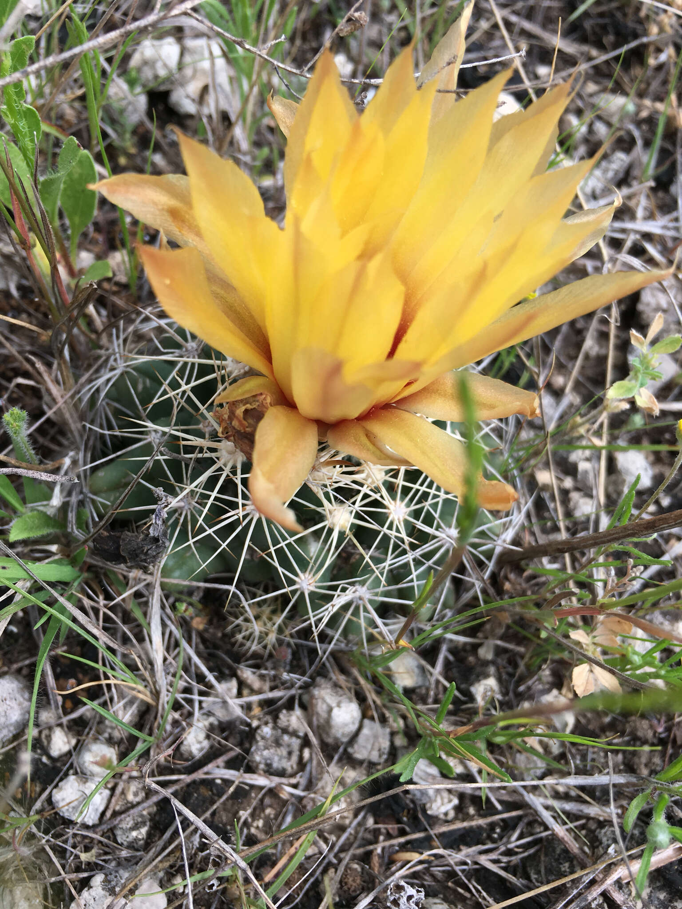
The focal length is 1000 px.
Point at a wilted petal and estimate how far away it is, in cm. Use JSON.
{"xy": [434, 455], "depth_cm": 12.2}
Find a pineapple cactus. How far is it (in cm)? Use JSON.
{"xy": [218, 512], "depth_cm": 15.3}
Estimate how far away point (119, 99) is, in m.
0.208
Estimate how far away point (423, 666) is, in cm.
17.4
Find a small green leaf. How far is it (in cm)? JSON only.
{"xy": [79, 195], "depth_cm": 17.7}
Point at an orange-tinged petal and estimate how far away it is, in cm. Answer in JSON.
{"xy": [547, 314], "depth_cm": 12.1}
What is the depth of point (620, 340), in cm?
21.9
